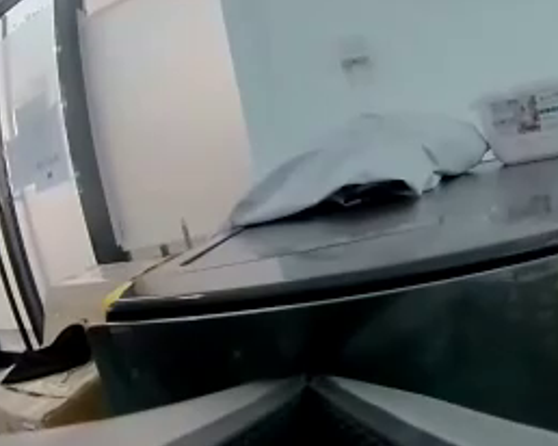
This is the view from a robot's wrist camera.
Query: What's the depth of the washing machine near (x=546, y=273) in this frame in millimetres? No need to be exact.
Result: 95
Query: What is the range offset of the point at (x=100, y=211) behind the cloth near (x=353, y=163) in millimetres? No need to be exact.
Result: 1217
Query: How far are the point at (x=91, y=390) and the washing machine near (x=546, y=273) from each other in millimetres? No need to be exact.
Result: 1014
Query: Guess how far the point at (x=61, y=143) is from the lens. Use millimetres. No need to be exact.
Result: 1505
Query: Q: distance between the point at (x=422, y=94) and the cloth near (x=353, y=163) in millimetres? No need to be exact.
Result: 740
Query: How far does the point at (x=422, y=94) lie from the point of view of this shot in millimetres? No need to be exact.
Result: 851
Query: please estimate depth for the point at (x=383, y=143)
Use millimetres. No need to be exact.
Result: 286
